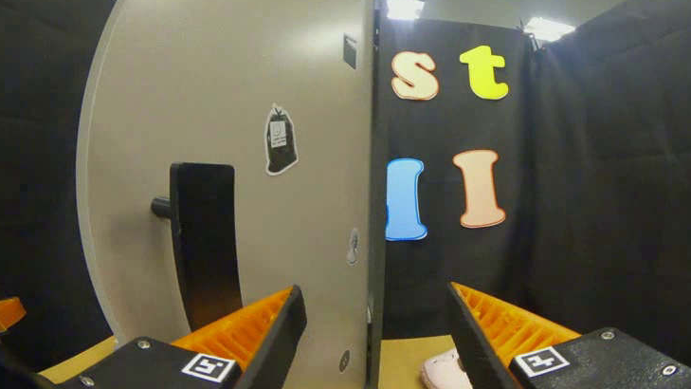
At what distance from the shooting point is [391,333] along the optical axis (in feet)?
3.057

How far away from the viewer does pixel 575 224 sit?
707 millimetres

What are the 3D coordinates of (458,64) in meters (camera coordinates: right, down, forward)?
(0.415, -0.533, 0.965)

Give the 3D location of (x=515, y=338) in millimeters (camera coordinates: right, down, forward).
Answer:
(62, 66, 91)

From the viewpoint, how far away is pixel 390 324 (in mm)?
933

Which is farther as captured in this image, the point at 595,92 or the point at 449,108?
the point at 449,108

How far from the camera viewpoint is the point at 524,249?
0.875 m

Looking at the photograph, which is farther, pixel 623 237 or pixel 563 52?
pixel 563 52

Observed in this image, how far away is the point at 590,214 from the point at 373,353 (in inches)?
28.33

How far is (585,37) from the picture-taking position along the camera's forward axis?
637 mm

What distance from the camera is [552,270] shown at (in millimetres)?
763

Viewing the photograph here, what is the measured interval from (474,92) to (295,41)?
0.933 metres

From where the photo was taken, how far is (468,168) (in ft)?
3.028

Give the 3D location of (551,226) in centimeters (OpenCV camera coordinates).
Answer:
(64.3, 14.0, 80.0)

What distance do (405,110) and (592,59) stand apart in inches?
27.04

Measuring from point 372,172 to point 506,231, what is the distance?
718 millimetres

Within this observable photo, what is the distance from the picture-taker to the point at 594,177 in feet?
2.144

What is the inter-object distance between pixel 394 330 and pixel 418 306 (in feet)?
0.422

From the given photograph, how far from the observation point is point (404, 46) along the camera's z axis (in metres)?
0.983

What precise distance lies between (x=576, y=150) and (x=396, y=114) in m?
0.613

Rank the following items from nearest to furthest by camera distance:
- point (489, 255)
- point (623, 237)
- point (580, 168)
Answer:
point (623, 237), point (580, 168), point (489, 255)

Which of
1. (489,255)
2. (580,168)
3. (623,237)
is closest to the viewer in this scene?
(623,237)
